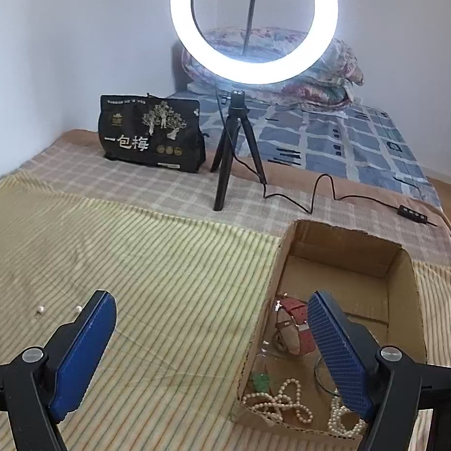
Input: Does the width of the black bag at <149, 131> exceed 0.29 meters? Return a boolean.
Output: False
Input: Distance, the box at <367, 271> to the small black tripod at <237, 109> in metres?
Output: 0.328
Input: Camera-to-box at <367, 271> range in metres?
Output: 0.374
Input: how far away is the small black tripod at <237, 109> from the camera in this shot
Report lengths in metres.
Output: 0.481
